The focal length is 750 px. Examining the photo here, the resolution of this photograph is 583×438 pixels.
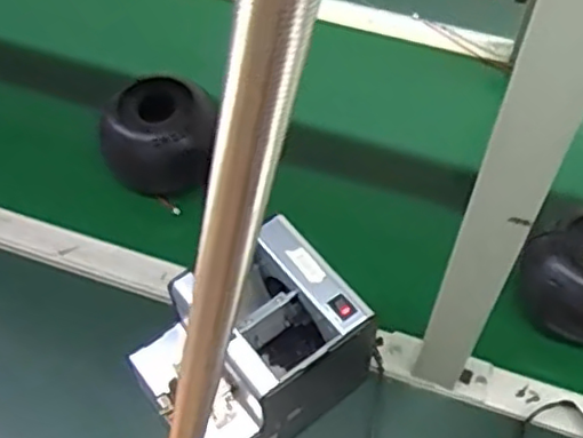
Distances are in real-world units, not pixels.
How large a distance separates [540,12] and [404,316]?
60.4 centimetres

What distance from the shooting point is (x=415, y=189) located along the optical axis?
86.0 centimetres

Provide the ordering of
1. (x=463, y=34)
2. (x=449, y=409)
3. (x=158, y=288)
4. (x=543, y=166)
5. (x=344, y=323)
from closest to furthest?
1. (x=543, y=166)
2. (x=344, y=323)
3. (x=449, y=409)
4. (x=158, y=288)
5. (x=463, y=34)

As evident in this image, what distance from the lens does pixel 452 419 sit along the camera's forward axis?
700 millimetres

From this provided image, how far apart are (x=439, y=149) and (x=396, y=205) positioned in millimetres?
135

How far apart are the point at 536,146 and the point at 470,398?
0.369 meters

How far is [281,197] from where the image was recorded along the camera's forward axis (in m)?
0.882

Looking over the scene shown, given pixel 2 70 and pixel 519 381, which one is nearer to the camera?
pixel 519 381

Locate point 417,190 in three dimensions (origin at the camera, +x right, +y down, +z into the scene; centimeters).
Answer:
(14.5, -3.3, 86.1)

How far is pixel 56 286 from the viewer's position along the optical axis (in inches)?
32.09

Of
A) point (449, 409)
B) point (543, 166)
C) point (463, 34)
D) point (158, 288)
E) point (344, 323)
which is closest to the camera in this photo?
point (543, 166)

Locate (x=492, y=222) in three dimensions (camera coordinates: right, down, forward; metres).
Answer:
(0.128, 0.002, 0.476)

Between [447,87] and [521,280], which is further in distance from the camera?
[447,87]

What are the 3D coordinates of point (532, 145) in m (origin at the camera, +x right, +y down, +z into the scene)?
(0.132, -0.040, 0.412)

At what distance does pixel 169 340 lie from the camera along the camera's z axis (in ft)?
2.220

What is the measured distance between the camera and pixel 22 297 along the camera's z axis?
813 millimetres

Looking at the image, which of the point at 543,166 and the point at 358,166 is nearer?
the point at 543,166

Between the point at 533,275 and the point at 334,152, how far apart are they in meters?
0.259

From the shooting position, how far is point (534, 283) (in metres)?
0.723

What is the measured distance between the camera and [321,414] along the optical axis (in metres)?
0.700

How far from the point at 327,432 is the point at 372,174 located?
30.7cm

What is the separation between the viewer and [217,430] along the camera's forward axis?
625 mm

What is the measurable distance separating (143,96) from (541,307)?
1.607 feet
